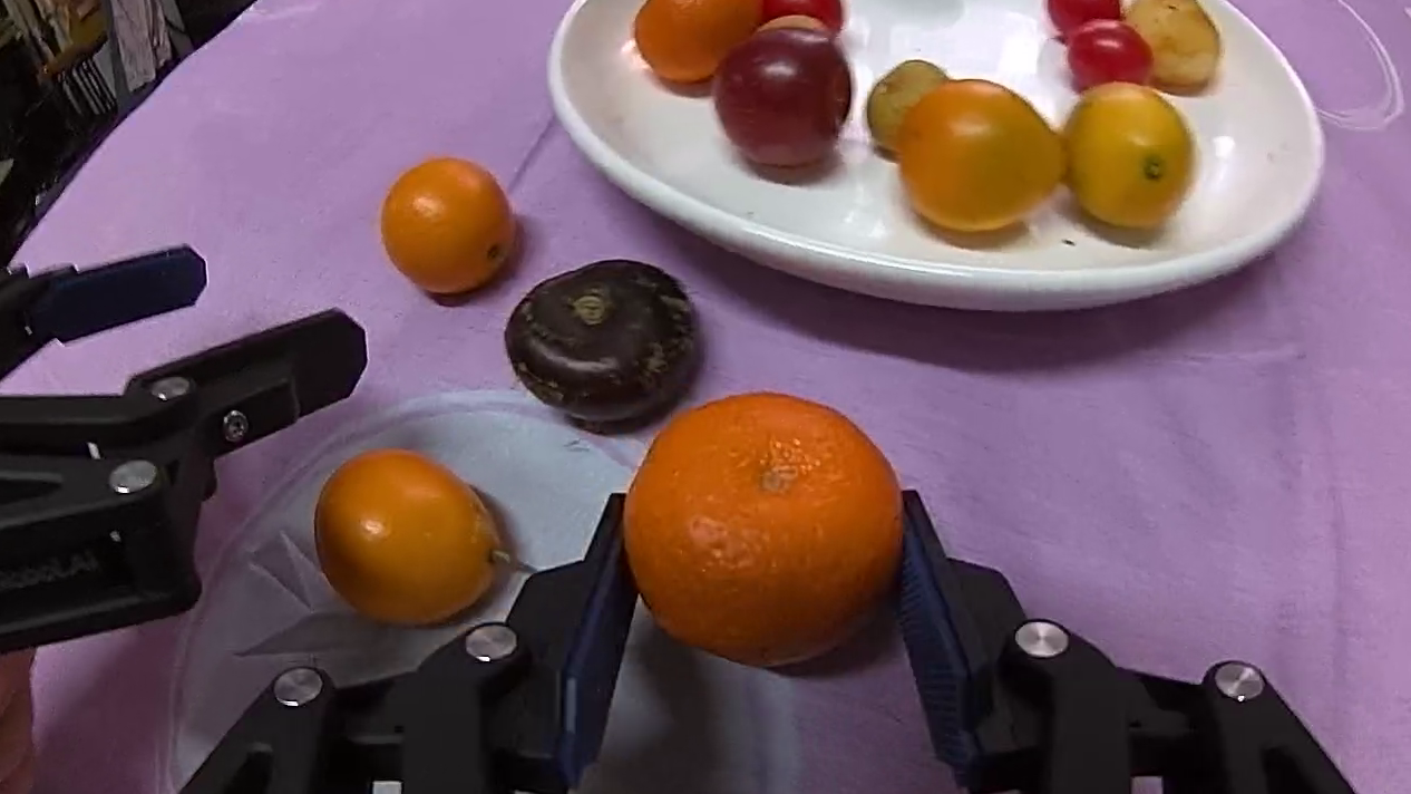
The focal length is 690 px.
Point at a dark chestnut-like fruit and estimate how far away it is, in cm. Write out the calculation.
Location: (601, 341)
Opposite edges: (513, 368), (696, 322)
Size in pixels = sqrt((696 - 513)^2 + (368 - 322)^2) = 189 px
True size: about 4.1 cm
Distance = focal length * true size / size in pixels = 690 * 4.1 / 189 = 15.0 cm
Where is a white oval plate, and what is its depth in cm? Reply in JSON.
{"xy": [843, 225], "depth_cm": 17.3}
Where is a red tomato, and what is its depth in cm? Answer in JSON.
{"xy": [1109, 49], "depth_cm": 19.0}
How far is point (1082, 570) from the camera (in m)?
0.120
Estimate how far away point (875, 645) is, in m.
0.116
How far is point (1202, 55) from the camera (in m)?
0.190
